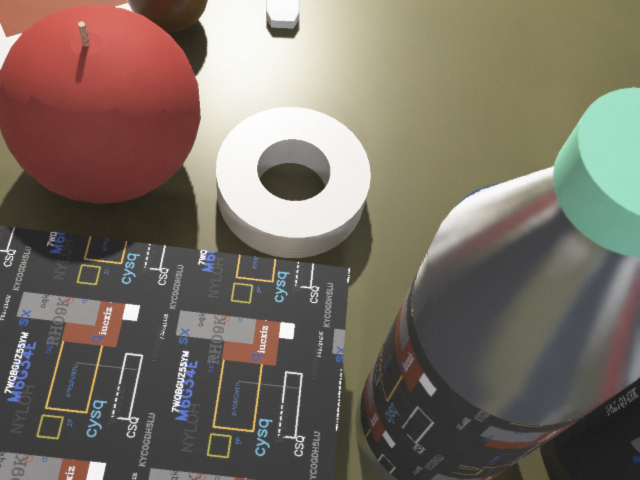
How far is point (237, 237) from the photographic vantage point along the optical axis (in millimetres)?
341

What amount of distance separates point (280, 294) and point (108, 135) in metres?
0.087

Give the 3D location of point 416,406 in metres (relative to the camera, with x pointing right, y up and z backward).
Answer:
(0.028, -0.048, -0.225)

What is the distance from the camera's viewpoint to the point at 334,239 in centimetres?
33.5

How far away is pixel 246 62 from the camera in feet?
1.270

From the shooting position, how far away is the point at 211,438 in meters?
0.267

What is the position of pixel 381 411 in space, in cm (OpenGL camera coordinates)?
(2.0, -5.7, -25.8)

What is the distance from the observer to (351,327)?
1.070 feet

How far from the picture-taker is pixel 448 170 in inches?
14.49

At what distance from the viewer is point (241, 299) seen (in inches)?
11.51

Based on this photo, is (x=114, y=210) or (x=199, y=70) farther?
(x=199, y=70)

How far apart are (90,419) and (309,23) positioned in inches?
9.14

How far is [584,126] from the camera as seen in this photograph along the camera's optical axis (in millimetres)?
144

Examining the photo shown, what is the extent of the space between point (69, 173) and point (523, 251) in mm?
192

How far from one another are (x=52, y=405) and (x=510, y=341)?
0.167 meters

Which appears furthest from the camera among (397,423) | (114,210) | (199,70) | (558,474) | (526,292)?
(199,70)

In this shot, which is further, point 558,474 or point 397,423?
point 558,474

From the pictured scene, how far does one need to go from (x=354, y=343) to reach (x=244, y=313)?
0.056 meters

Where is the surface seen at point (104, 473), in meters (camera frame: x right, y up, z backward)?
(-0.071, -0.077, -0.258)

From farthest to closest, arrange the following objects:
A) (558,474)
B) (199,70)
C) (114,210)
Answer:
(199,70) → (114,210) → (558,474)

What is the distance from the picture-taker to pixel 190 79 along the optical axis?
31.2 centimetres

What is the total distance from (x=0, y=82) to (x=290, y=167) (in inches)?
5.04

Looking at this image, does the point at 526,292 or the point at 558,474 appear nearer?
the point at 526,292
